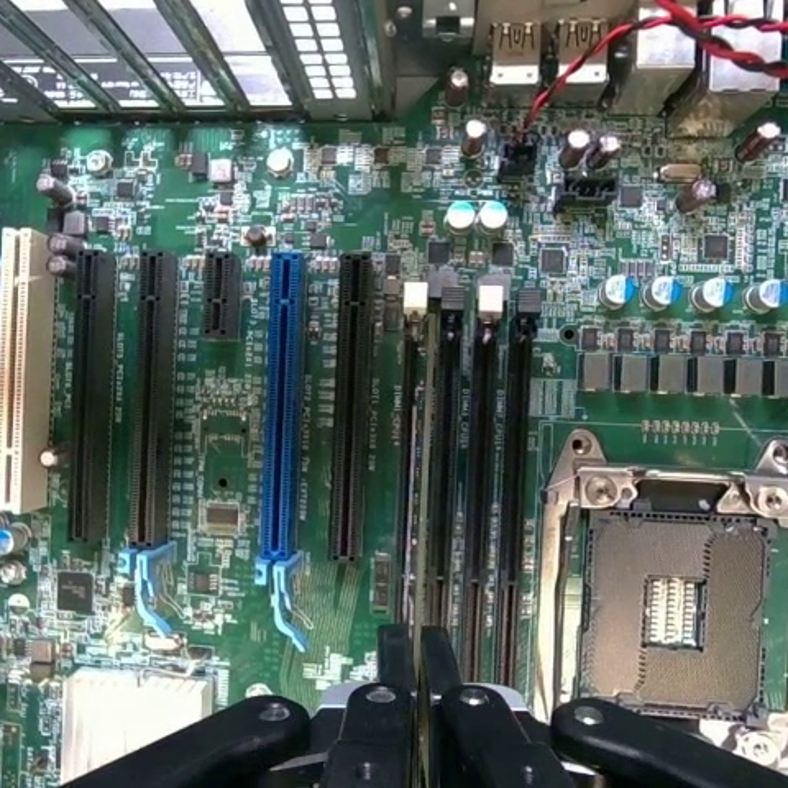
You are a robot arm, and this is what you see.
Grasp planning: width of the empty processor socket? No need to be exact.
About 49 mm.
How far does the camera sit from the ram? No need to be exact.
About 193 mm.
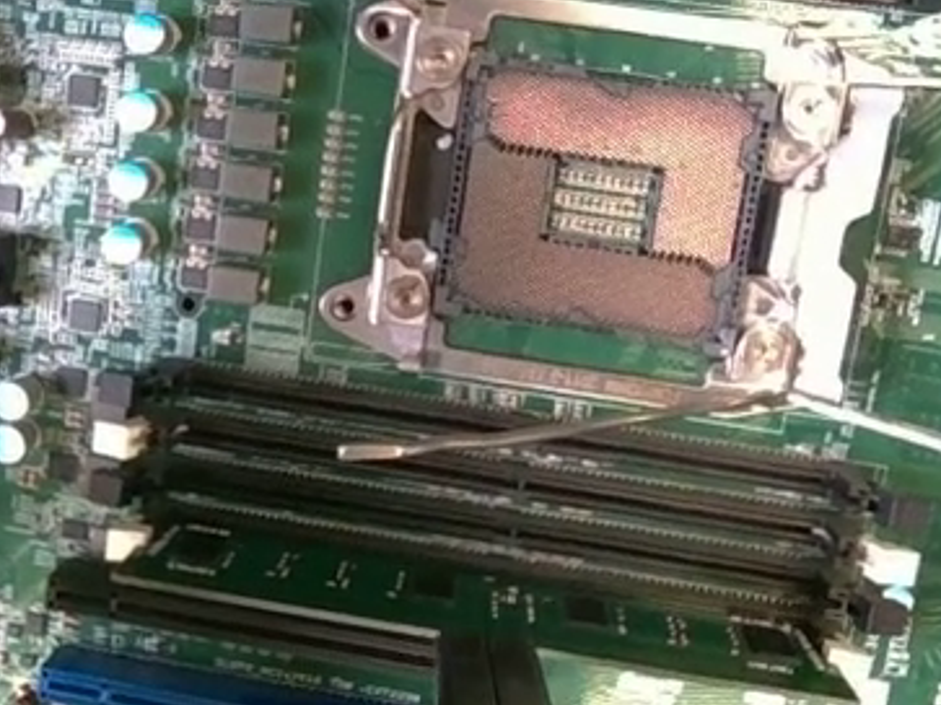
Grasp planning: width of the bare CPU socket? No need to be exact.
About 58 mm.
How far does the camera sit from the ram? No need to be exact.
About 198 mm.
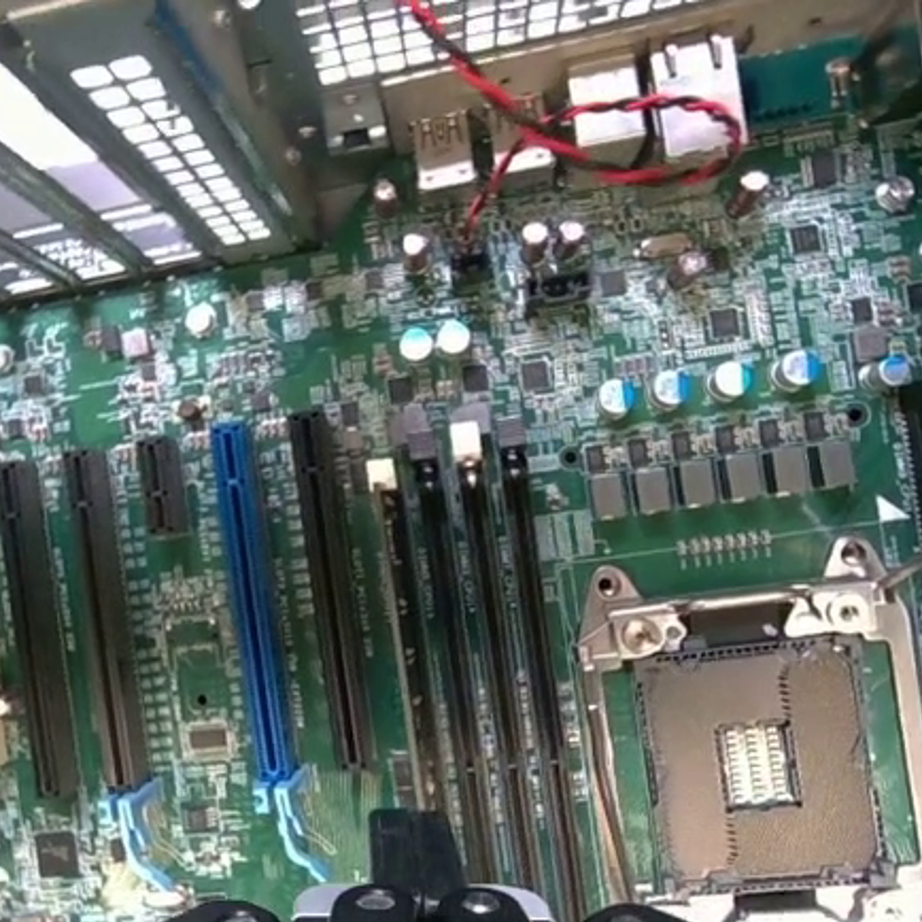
Grasp planning: width of the empty CPU socket? No need to be exact.
About 49 mm.
How far does the camera sit from the empty CPU socket? No need to be exact.
About 200 mm.
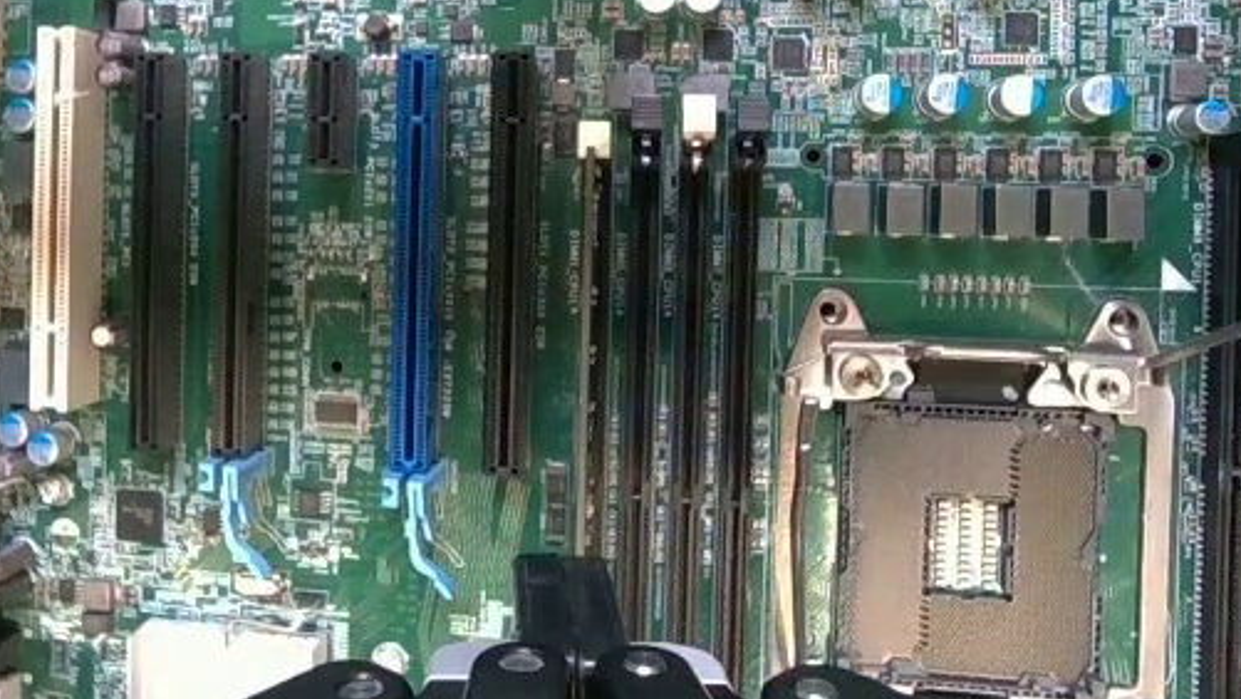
How far does the camera sit from the empty CPU socket? No need to be exact.
About 200 mm.
